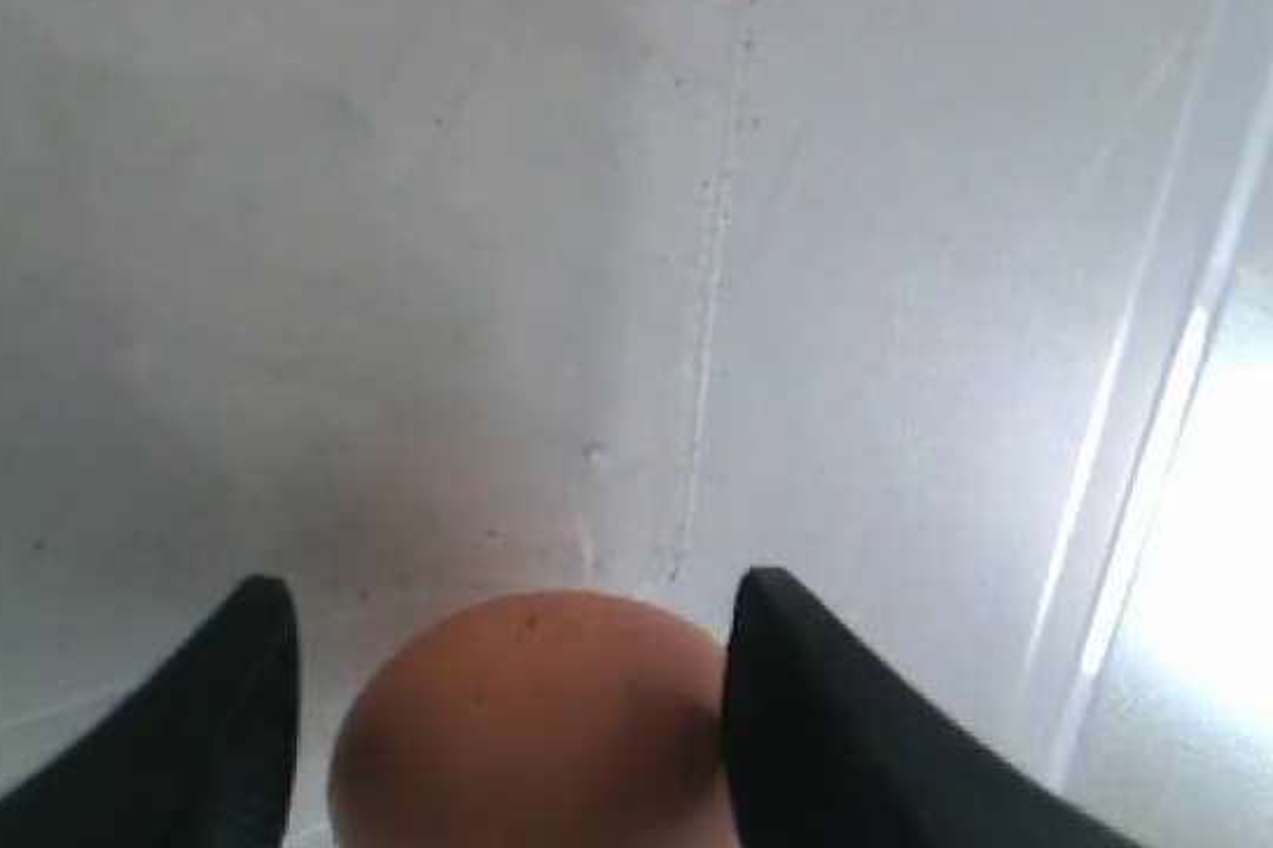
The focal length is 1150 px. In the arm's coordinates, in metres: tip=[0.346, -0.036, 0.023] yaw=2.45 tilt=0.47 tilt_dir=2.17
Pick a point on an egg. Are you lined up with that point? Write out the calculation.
Egg: at (538, 797)
Where the gripper would land: (517, 658)
Gap right in the picture: about -0.005 m
Gap up in the picture: about -0.004 m
Picture right, in the arm's axes = (cos(yaw), sin(yaw)) = (cos(2.45), sin(2.45)) = (-0.770, 0.638)
Picture up, in the arm's axes = (-sin(yaw), cos(yaw)) = (-0.638, -0.770)
Move = gap right * picture right + gap up * picture up = -0.005 * (-0.770, 0.638) + (-0.004) * (-0.638, -0.770) = (0.006, 0.000) m
Goal = tip + move = (0.346, -0.036) + (0.006, 0.000) = (0.352, -0.036) m
Distance to move = sqrt(0.006^2 + 0.000^2) = 0.006 m
Lined up (within 0.02 m)? 0.006 < 0.02, so yes
